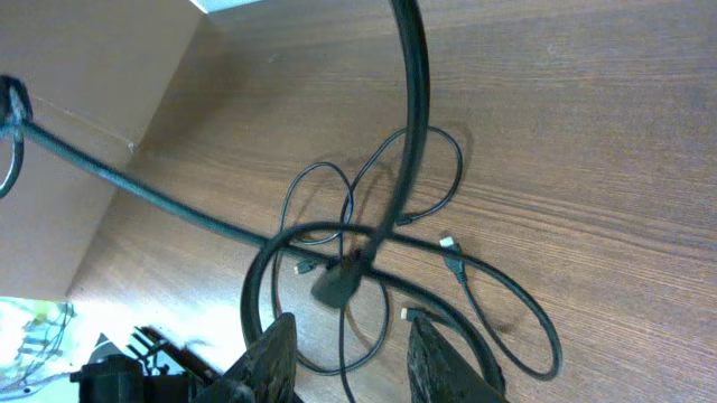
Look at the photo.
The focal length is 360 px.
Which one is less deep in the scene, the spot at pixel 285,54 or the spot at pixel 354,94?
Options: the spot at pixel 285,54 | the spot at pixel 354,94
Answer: the spot at pixel 354,94
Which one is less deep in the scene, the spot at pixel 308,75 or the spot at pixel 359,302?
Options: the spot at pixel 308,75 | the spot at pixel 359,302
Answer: the spot at pixel 359,302
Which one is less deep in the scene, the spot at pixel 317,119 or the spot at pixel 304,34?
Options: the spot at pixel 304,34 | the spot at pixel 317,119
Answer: the spot at pixel 317,119
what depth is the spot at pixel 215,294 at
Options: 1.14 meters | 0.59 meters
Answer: 0.59 meters
